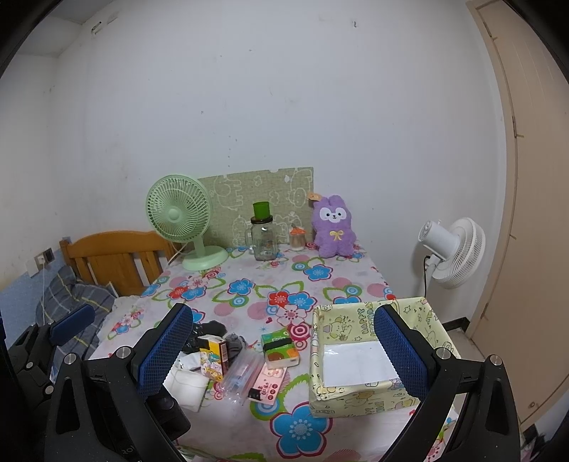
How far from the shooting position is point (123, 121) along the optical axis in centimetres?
64.8

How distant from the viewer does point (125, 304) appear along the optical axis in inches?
25.88

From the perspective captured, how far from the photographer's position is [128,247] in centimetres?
82.8

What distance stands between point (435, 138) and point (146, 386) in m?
1.020

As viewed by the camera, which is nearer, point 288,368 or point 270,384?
point 270,384

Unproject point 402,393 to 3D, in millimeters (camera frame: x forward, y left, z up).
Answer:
(188, -144, -181)

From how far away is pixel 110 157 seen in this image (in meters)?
0.705

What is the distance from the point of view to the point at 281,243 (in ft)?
2.735

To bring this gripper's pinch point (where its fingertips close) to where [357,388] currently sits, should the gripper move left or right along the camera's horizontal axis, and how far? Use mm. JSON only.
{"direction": "right", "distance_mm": 78}

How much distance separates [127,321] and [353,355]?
20.95 inches

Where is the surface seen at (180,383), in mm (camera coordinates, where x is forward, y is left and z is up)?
(285, 173, -237)

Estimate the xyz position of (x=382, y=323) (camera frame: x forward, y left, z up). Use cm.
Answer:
(10.2, -5.3, -4.2)

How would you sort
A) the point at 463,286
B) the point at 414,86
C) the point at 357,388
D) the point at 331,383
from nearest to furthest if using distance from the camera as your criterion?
the point at 357,388
the point at 331,383
the point at 414,86
the point at 463,286

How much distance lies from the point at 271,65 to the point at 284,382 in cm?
90.8

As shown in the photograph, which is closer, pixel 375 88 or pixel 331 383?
pixel 331 383

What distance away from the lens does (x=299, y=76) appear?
60.8cm

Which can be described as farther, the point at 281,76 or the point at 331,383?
the point at 281,76

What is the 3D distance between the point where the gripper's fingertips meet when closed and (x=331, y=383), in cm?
23.6

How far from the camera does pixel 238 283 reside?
59.7cm

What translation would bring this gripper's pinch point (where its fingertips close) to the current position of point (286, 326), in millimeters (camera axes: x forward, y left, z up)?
(295, -6, -133)

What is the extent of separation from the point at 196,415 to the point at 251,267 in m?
0.483

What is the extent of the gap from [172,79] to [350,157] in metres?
0.764

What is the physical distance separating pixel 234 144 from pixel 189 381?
718mm

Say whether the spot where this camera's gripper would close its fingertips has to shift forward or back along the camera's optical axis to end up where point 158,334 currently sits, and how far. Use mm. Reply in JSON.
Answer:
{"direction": "back", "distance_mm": 47}

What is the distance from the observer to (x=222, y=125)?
2.236 feet

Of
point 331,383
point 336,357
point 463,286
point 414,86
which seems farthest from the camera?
point 463,286

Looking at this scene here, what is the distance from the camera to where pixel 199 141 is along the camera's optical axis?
0.701m
